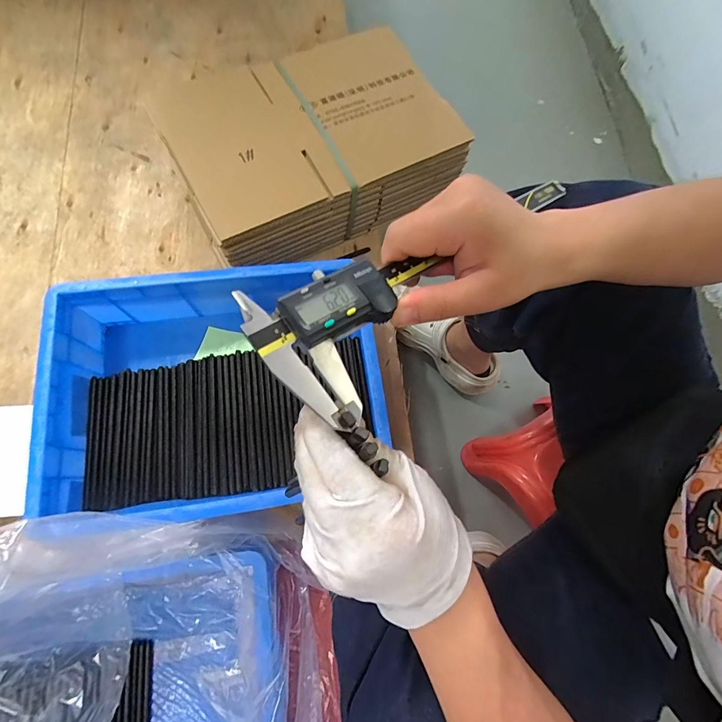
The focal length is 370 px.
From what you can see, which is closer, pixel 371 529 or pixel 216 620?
pixel 371 529

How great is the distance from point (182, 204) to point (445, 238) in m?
0.623

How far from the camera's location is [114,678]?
15.66 inches

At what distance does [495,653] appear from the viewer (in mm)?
190

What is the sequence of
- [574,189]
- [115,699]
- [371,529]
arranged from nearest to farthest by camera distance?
[371,529], [574,189], [115,699]

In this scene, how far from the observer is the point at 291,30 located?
0.798 meters

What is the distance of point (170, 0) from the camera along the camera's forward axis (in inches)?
31.43

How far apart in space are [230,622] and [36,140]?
0.880 m

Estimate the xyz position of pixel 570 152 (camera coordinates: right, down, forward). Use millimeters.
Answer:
(581, -578, 1013)

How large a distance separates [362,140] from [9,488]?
2.366ft

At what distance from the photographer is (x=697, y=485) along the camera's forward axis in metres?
0.240

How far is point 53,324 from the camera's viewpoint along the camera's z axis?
0.460 m

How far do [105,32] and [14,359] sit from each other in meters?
0.715

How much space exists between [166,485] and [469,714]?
0.422 meters

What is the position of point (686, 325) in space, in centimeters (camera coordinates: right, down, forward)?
(28.8, -3.1, 32.3)

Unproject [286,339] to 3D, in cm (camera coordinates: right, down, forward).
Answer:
(-3.5, -1.0, 17.3)

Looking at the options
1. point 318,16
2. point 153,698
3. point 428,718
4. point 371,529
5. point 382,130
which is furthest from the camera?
point 318,16

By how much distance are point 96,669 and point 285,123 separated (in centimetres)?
74.3

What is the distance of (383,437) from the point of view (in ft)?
1.471

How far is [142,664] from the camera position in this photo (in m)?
0.485

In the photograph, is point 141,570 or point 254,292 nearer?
point 141,570

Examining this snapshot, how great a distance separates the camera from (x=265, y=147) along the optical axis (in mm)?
570
